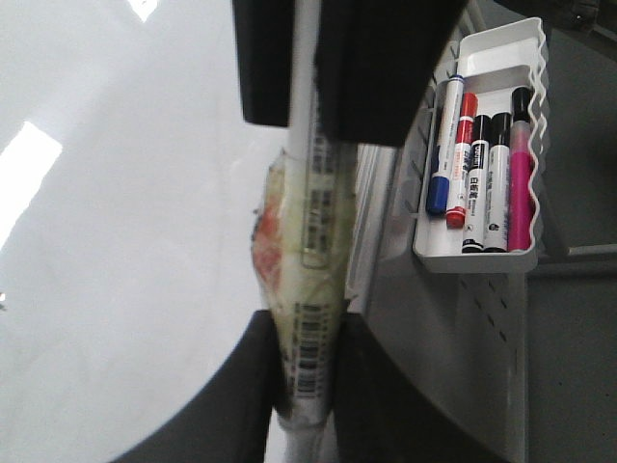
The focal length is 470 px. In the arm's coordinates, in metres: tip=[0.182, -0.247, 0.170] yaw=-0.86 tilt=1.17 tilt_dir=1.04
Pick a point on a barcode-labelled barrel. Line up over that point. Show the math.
Barcode-labelled barrel: at (314, 290)
Going straight down, the gripper lands at: (307, 347)
Gap right in the image ≈ 0.019 m
Gap up in the image ≈ -0.001 m
Image right, in the arm's axes = (cos(yaw), sin(yaw)) = (cos(-0.86), sin(-0.86)) = (0.652, -0.758)
Image up, in the arm's axes = (-sin(yaw), cos(yaw)) = (0.758, 0.652)
Move = gap right * image right + gap up * image up = 0.019 * (0.652, -0.758) + (-0.001) * (0.758, 0.652) = (0.012, -0.015) m
Goal = tip + move = (0.182, -0.247) + (0.012, -0.015) = (0.194, -0.262) m
Length of the move = sqrt(0.012^2 + (-0.015)^2) = 0.019 m
Lined up already (within 0.02 m)? 0.019 < 0.02, so yes
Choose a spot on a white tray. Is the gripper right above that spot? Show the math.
White tray: at (476, 262)
Going straight down, the gripper lands at: (307, 347)
Gap right in the image ≈ -0.001 m
Gap up in the image ≈ 0.147 m
Image right, in the arm's axes = (cos(yaw), sin(yaw)) = (cos(-0.86), sin(-0.86)) = (0.652, -0.758)
Image up, in the arm's axes = (-sin(yaw), cos(yaw)) = (0.758, 0.652)
Move = gap right * image right + gap up * image up = -0.001 * (0.652, -0.758) + 0.147 * (0.758, 0.652) = (0.111, 0.097) m
Goal = tip + move = (0.182, -0.247) + (0.111, 0.097) = (0.293, -0.150) m
Length of the move = sqrt(0.111^2 + 0.097^2) = 0.147 m
Lined up (within 0.02 m)? 0.147 >= 0.02, so no
